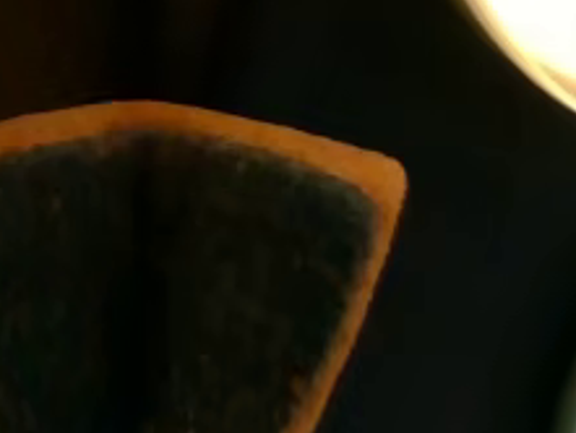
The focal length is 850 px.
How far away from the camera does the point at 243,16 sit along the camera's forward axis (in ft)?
0.650

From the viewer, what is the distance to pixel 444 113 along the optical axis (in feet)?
0.711

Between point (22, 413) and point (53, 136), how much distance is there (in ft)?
0.085

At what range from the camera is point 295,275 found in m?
0.083

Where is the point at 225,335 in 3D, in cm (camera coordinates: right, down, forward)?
(-0.6, 1.1, 8.0)

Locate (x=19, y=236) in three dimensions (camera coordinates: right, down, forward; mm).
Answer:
(-25, 2, 75)

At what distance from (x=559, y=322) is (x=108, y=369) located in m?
0.175

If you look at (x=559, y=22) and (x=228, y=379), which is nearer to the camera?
(x=228, y=379)

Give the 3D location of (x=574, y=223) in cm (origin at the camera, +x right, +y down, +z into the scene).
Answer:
(7.0, 0.2, 23.1)

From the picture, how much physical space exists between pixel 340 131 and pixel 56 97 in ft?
0.221

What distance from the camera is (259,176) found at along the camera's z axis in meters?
0.082

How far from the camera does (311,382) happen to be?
0.083 m

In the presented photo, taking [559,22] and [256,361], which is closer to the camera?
[256,361]

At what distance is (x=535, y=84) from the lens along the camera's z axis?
0.737 ft

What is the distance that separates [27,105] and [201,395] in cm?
12.2

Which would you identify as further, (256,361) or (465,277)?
(465,277)

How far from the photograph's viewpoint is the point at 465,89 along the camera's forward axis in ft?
0.717

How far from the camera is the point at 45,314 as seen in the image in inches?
2.97

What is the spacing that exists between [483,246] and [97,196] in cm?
15.8

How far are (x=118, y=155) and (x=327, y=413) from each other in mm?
141

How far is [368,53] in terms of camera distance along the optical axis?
209 mm
